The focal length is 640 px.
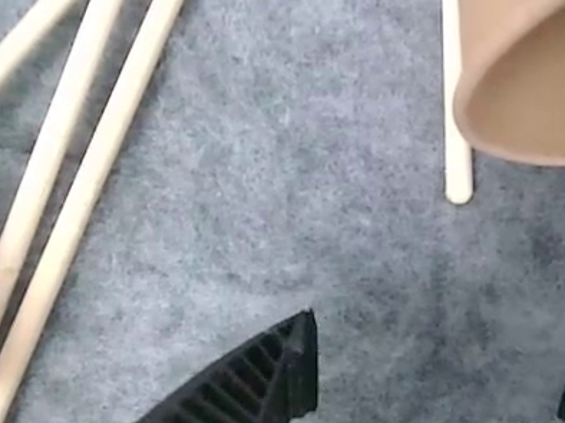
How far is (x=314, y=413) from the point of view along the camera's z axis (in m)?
0.14

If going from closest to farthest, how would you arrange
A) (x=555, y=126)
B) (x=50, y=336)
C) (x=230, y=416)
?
1. (x=230, y=416)
2. (x=555, y=126)
3. (x=50, y=336)

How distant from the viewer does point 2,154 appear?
15.2cm

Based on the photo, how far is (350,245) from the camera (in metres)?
0.14

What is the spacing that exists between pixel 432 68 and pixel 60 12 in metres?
0.08

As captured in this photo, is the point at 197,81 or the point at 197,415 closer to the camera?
the point at 197,415

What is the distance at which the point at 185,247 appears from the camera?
144 mm

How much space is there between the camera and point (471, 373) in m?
0.13

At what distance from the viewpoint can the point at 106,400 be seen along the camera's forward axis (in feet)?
0.47

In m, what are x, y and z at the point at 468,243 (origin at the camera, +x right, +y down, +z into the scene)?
(0.040, 0.007, 0.134)

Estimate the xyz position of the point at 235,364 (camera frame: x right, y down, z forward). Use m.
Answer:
(-0.008, 0.026, 0.111)

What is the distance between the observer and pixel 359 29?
0.14 metres

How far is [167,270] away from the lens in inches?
5.66

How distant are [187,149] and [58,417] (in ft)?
0.21

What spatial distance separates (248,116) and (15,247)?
56 mm

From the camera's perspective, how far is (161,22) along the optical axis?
0.15 m

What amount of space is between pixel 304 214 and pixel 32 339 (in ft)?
0.20

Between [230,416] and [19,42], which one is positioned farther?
[19,42]

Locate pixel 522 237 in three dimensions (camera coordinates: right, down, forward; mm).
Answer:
(51, 5, 133)

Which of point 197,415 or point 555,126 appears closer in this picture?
point 197,415

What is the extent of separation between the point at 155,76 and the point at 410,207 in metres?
0.06

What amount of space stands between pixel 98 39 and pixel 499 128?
8.8 cm

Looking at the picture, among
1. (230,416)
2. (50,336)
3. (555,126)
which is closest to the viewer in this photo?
(230,416)
